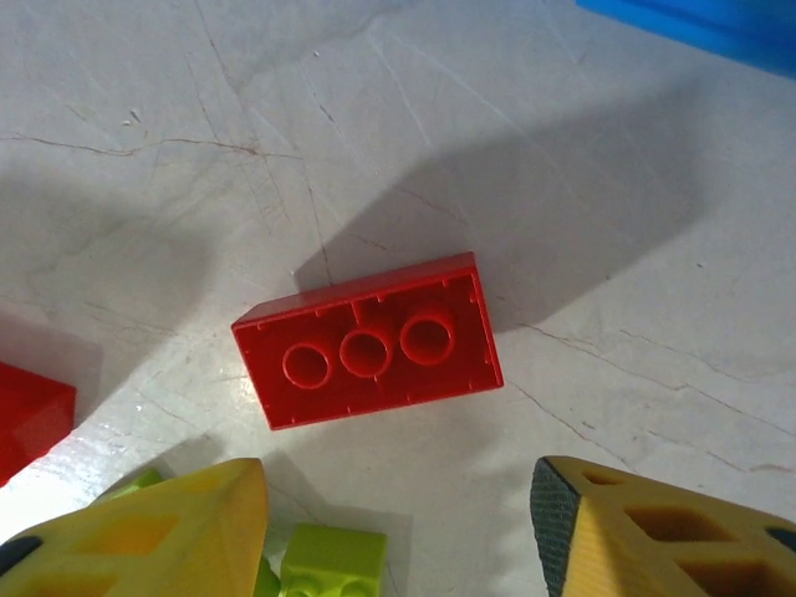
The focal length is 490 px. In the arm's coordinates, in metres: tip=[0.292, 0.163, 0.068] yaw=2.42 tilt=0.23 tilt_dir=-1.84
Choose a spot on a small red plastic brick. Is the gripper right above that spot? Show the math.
Small red plastic brick: at (396, 338)
Spot straight below the gripper: (412, 403)
Offset right in the picture ≈ -0.005 m
Offset up in the picture ≈ 0.016 m
Picture right, in the arm's axes = (cos(yaw), sin(yaw)) = (cos(2.42), sin(2.42)) = (-0.751, 0.661)
Picture up, in the arm's axes = (-sin(yaw), cos(yaw)) = (-0.661, -0.751)
Move = offset right × picture right + offset up × picture up = -0.005 × (-0.751, 0.661) + 0.016 × (-0.661, -0.751) = (-0.007, -0.015) m
Target = tip + move = (0.292, 0.163) + (-0.007, -0.015) = (0.285, 0.148) m
Length of the move = √((-0.007)² + (-0.015)²) = 0.017 m
Lined up (within 0.02 m)? 0.017 < 0.02, so yes
